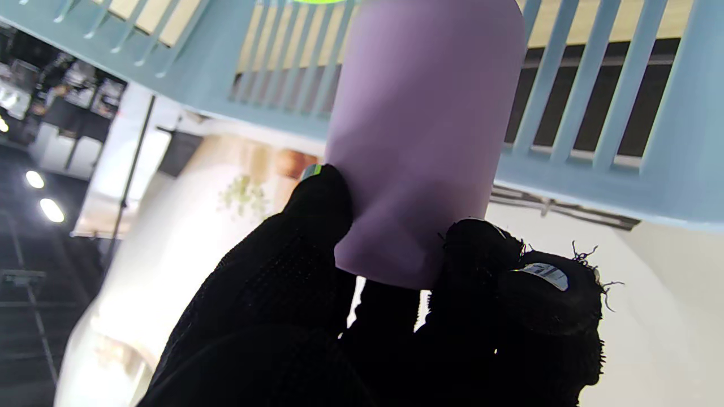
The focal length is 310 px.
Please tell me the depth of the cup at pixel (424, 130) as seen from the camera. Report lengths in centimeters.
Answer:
That's 10.6 centimeters.
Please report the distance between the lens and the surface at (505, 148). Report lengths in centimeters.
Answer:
The surface at (505, 148) sits about 19.0 centimeters away.
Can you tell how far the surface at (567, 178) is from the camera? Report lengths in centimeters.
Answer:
It's 17.2 centimeters away.
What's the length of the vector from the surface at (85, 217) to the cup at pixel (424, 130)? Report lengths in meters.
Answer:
My estimate is 2.984 meters.
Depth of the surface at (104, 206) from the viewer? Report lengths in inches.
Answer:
About 93.0 inches.
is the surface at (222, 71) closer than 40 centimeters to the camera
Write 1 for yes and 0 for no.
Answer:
1
